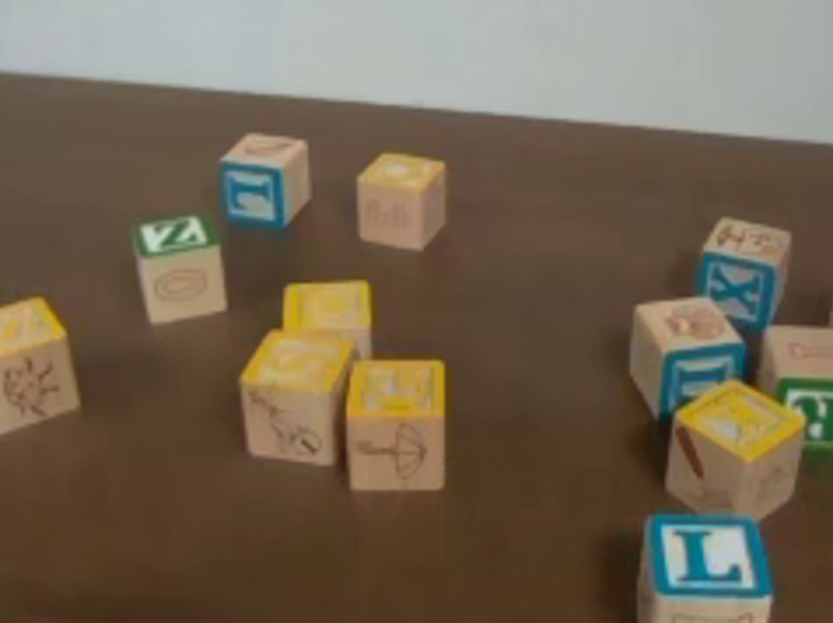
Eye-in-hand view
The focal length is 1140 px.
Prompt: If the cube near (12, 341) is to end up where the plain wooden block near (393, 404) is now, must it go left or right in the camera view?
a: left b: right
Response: b

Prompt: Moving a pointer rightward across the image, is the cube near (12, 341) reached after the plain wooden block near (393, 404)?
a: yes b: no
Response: b

